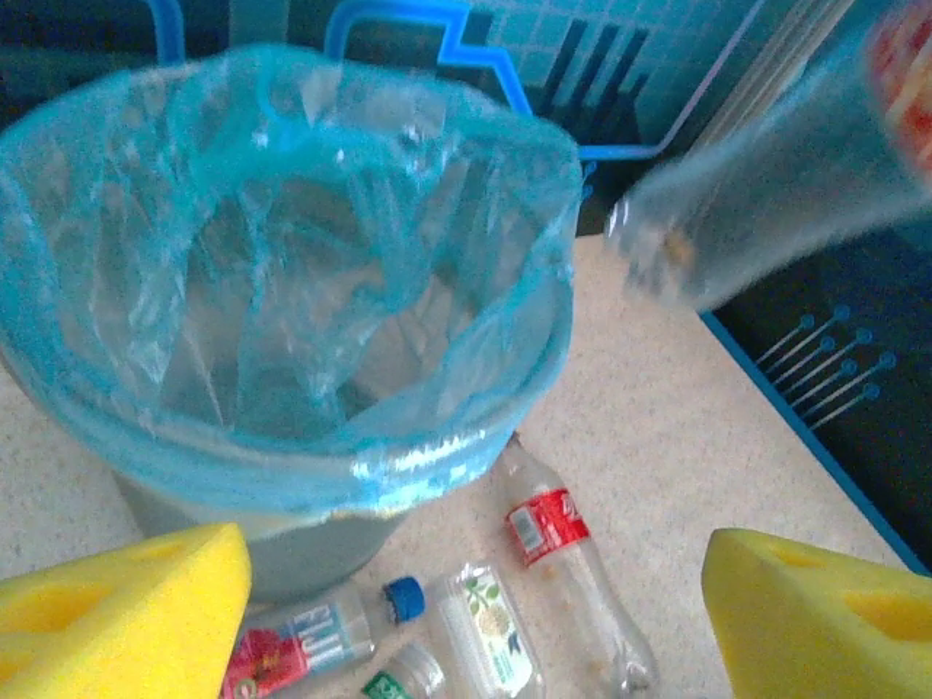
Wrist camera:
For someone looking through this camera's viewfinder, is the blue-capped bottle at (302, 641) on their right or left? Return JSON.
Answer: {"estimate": "left"}
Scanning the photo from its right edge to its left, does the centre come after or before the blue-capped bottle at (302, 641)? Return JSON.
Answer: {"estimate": "before"}
